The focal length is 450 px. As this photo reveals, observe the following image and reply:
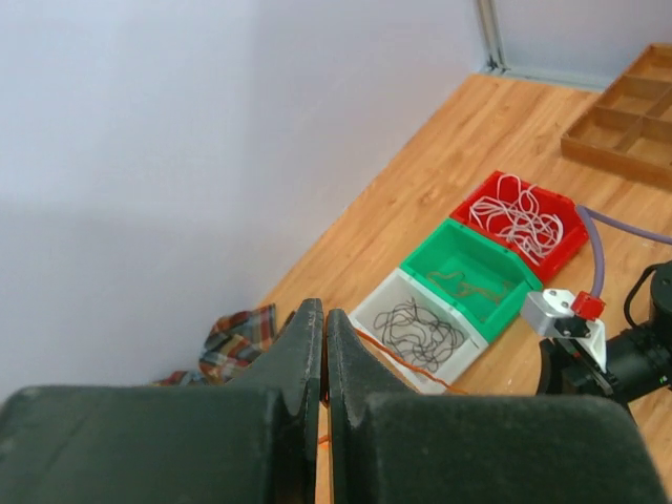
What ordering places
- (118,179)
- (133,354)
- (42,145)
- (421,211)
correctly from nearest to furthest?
1. (42,145)
2. (118,179)
3. (133,354)
4. (421,211)

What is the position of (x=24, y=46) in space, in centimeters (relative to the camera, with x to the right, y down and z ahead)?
(-38.1, -25.1, 54.3)

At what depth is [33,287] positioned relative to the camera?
65.4 centimetres

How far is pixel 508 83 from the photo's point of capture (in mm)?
1010

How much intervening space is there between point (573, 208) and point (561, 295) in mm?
337

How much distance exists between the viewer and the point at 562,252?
2.259ft

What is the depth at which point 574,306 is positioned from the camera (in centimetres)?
38.0

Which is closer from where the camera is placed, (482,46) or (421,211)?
(421,211)

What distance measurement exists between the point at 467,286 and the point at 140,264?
549 mm

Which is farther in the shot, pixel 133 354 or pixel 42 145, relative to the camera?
pixel 133 354

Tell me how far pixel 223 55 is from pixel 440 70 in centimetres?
52.8

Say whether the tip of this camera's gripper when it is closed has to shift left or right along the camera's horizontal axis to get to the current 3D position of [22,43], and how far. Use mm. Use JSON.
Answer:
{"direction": "left", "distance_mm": 378}

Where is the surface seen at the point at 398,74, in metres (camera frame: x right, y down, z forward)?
(0.129, -0.369, 0.945)

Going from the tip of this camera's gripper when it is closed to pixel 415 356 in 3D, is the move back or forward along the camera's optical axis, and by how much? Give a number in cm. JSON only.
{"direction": "forward", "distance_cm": 57.6}

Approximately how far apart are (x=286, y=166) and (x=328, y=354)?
2.570 ft

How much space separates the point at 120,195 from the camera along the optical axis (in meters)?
0.684

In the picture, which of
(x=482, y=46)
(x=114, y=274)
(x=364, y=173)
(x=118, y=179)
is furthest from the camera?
(x=482, y=46)

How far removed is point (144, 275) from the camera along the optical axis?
759 mm

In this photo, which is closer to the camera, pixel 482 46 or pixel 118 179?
pixel 118 179

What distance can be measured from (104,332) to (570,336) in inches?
27.54

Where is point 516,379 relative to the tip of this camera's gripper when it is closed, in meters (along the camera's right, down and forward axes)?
(0.260, 0.162, 0.498)

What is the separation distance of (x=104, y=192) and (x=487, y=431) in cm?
73.6

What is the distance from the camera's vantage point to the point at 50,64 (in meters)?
0.567

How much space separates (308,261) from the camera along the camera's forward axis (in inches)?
37.64

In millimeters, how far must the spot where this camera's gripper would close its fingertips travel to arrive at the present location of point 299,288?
779

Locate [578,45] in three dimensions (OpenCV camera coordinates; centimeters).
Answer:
(49.9, -42.6, 94.0)

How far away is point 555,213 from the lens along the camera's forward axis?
0.714 m
